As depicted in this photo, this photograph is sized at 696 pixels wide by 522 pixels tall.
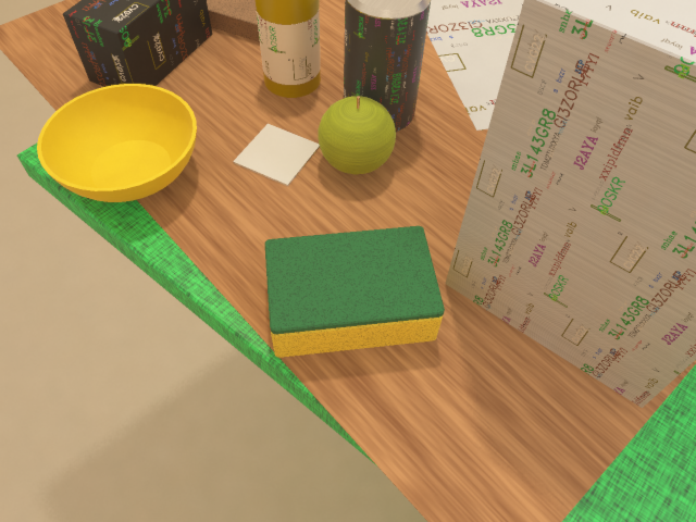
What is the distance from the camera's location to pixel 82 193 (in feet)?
1.459

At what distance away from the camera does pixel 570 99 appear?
0.914 ft

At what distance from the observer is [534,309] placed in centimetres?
39.8

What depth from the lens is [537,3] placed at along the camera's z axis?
0.848 ft

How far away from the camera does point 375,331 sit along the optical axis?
0.394 m

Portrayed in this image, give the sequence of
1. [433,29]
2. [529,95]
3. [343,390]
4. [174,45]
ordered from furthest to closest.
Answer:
[433,29]
[174,45]
[343,390]
[529,95]

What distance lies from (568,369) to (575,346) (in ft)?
0.073

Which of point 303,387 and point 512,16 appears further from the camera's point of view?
point 512,16

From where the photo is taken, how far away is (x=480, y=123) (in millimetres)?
550

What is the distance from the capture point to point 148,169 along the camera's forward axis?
503 mm

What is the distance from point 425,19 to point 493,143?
0.181 metres

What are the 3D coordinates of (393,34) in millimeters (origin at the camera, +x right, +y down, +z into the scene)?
(34, -171, 451)

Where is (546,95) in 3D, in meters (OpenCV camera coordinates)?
(0.095, -0.079, 0.285)

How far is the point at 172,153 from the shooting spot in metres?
0.510

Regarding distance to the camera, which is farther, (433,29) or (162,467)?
(162,467)

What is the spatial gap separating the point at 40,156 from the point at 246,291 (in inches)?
7.50

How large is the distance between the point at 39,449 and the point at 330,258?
118.6cm
